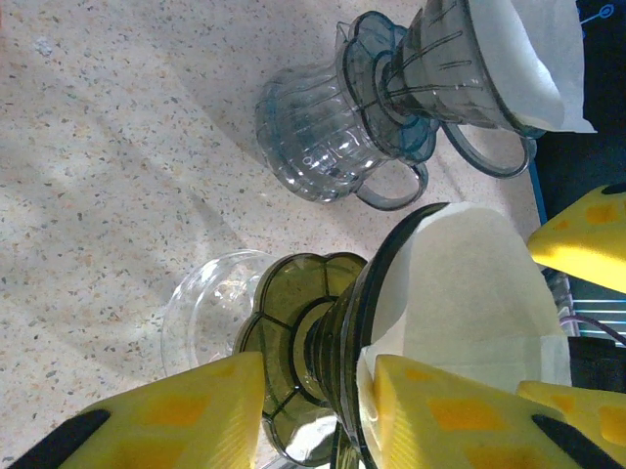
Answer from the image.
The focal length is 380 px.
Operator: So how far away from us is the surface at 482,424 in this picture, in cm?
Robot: 6.3 cm.
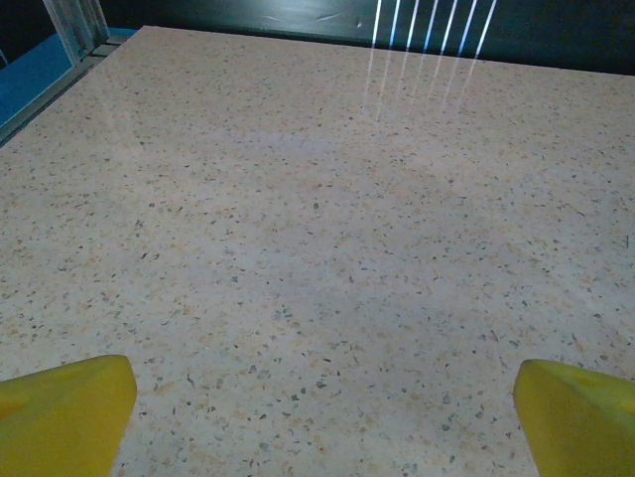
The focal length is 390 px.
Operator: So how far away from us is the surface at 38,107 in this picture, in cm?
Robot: 33.2 cm.
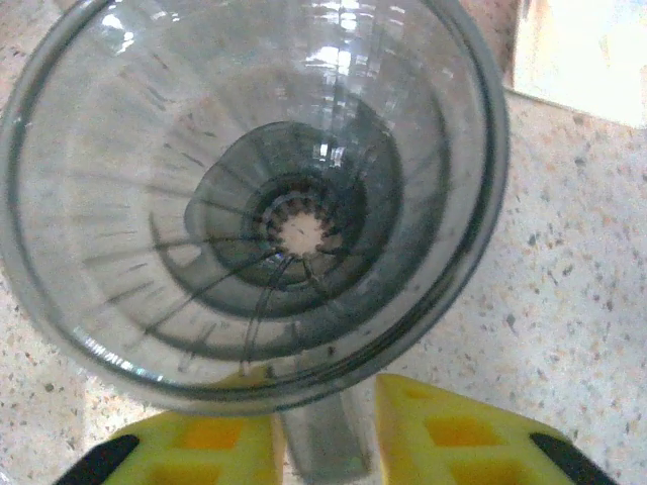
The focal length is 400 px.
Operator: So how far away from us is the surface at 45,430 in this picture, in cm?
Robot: 15.5 cm.
